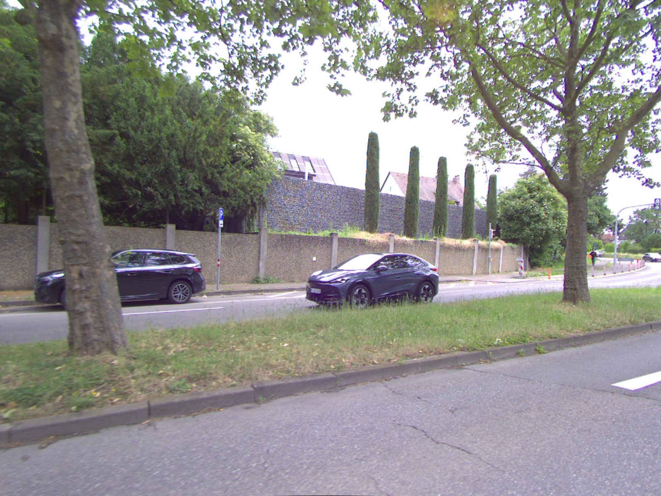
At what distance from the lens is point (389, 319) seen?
7.43m

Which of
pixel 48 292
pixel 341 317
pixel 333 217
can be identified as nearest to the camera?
pixel 341 317

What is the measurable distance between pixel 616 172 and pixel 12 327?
14899 mm

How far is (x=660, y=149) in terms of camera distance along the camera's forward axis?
13.1 metres

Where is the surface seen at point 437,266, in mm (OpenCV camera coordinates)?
(3503, 594, 13292)

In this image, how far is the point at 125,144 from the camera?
14328mm

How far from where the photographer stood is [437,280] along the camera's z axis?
13.3 m

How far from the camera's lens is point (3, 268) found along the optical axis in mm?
12680

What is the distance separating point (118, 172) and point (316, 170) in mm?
40120

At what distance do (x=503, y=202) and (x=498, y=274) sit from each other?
858cm

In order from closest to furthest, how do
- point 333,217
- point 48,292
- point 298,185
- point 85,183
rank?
point 85,183, point 48,292, point 298,185, point 333,217

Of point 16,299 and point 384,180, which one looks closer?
point 16,299

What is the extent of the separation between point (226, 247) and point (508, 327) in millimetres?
12529

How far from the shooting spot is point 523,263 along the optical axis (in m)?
34.2

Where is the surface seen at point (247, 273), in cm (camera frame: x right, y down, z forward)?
(-362, 109, 1766)

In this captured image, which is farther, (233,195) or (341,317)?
(233,195)

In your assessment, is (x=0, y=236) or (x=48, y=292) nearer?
(x=48, y=292)

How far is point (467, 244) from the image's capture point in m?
27.3

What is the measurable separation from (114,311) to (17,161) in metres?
11.4

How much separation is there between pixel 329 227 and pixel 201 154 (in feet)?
23.6

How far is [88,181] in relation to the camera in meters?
4.47

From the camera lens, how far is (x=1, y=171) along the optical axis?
12829 millimetres

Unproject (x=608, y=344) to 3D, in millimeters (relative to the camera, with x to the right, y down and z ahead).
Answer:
(4767, 1580, 6992)
